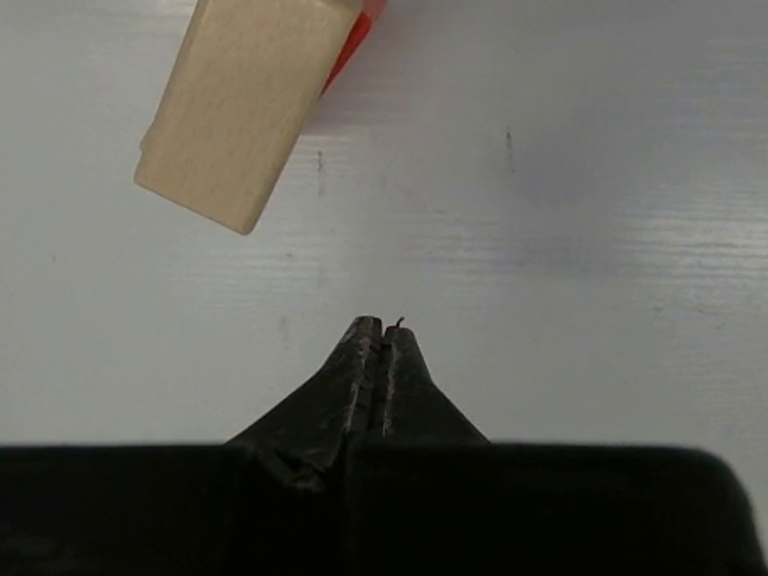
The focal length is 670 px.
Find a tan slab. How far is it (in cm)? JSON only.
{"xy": [269, 27], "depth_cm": 13.2}
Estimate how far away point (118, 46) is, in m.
0.212
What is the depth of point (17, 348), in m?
0.273
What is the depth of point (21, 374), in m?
0.279
